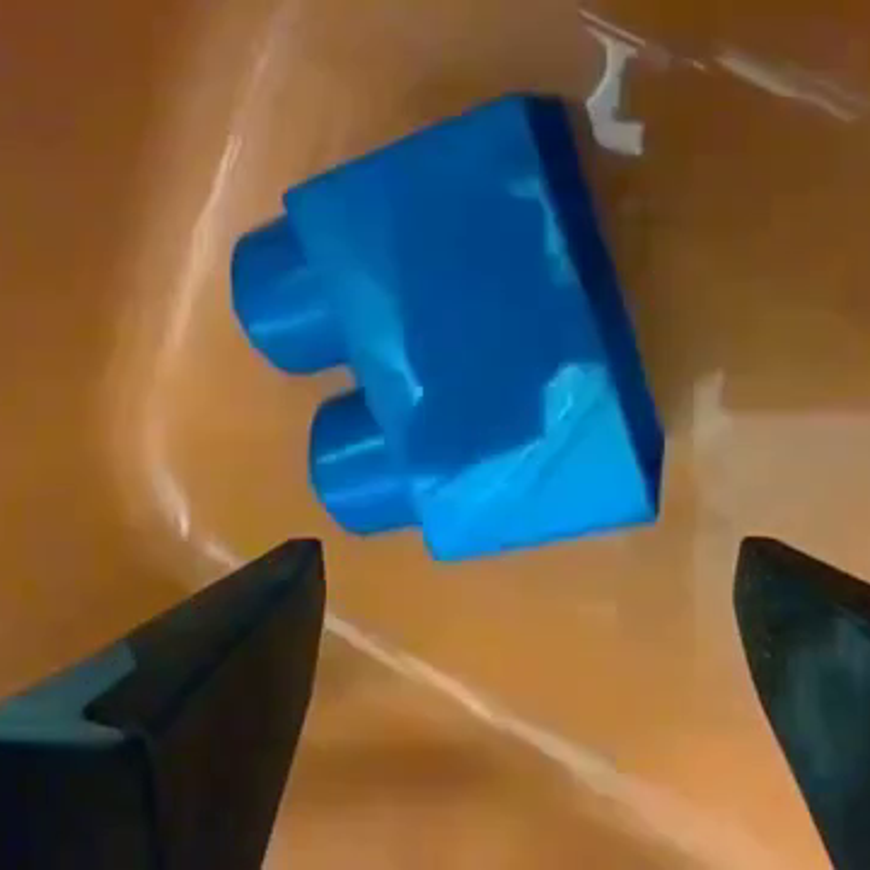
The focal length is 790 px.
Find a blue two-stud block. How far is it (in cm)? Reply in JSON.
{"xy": [462, 315], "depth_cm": 11.9}
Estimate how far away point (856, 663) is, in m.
0.08
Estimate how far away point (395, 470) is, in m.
0.13
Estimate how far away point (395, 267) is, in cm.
12.0
